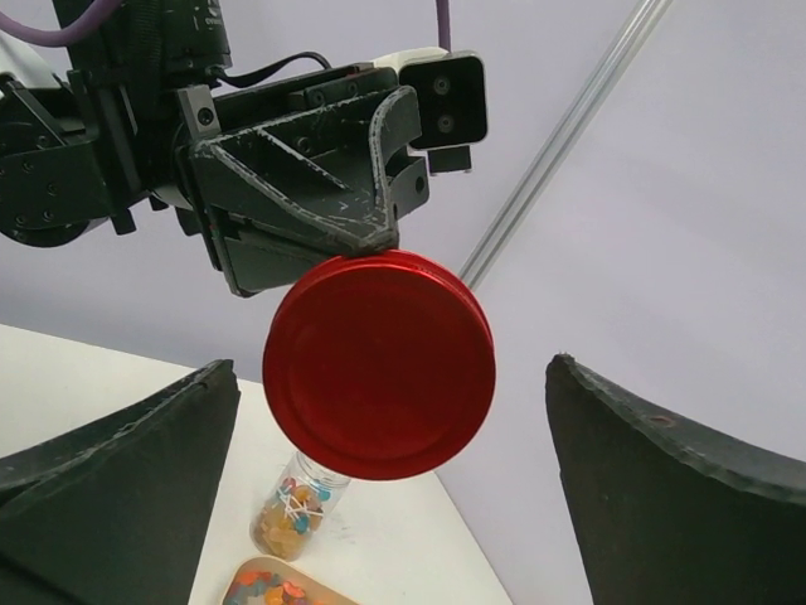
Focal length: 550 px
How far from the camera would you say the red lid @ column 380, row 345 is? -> Its depth is about 14.4 cm.
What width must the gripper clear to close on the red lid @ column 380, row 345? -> Probably around 6.2 cm.
